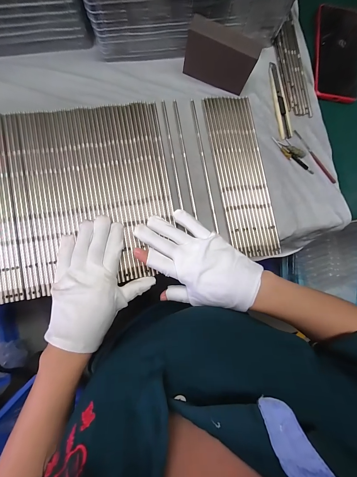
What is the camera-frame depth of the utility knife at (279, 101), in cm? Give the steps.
Opposite edges: (271, 62), (286, 140)
Actual size across the view: about 13.0 cm
Apparent size = sqrt((286 - 271)^2 + (140 - 62)^2) = 79 px
Focal length: about 220 px
Distance from the camera = focal length * actual size / apparent size = 220 * 13.0 / 79 = 36.2 cm
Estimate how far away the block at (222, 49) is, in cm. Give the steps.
Opposite edges: (187, 33), (257, 61)
Actual size across the view: about 10.8 cm
Apparent size = sqrt((257 - 187)^2 + (61 - 33)^2) = 75 px
Distance from the camera = focal length * actual size / apparent size = 220 * 10.8 / 75 = 31.7 cm
